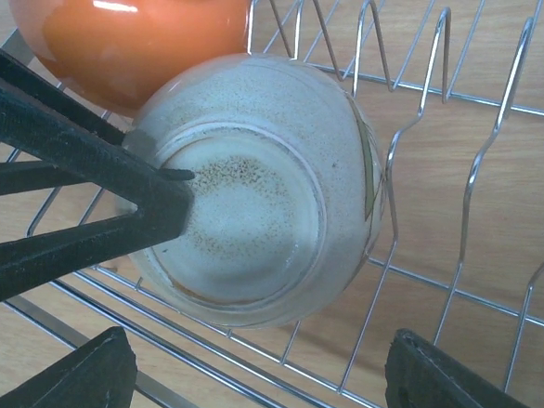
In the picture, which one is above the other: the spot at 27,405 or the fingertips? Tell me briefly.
The fingertips appear above the spot at 27,405 in the picture.

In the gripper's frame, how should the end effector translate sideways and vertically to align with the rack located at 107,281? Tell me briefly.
Shift 10.1 centimeters to the left and 6.8 centimeters down.

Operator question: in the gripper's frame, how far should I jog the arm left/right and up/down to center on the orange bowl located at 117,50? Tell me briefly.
Go 5.9 centimeters to the left and 7.0 centimeters up.

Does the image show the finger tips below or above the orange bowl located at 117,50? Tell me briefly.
In the image, the finger tips are below the orange bowl located at 117,50.

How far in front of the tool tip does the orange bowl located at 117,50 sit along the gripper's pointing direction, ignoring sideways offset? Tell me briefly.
About 9.2 centimeters along the axis.

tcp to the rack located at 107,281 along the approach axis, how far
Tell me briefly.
Approximately 12.6 centimeters.

